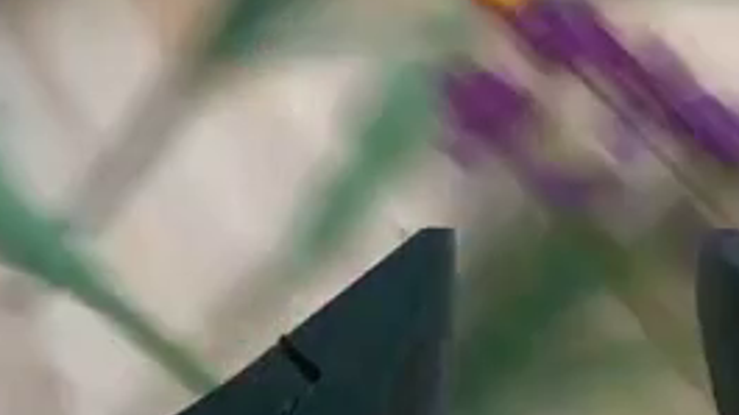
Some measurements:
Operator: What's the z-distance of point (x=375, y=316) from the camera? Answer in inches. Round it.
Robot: 3 inches.
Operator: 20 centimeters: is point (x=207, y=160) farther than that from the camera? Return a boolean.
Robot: True
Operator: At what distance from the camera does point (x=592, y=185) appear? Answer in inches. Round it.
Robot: 12 inches.
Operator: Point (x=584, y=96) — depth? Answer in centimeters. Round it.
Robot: 33 centimeters.
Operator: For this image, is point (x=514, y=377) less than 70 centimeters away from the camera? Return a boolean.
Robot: True
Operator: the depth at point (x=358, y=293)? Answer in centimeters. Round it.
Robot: 9 centimeters.
